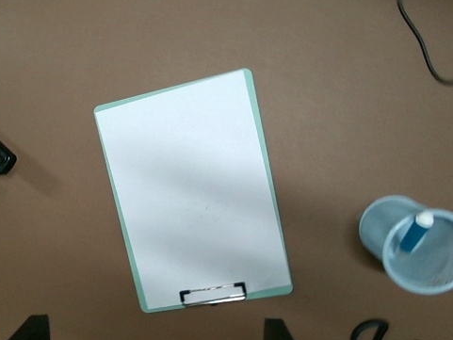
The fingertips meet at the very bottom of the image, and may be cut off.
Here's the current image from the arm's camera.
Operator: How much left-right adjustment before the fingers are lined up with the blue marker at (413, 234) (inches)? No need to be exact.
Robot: Should be 10 inches right.
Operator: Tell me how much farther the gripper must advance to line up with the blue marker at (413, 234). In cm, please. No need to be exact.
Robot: I'd say 22 centimeters.
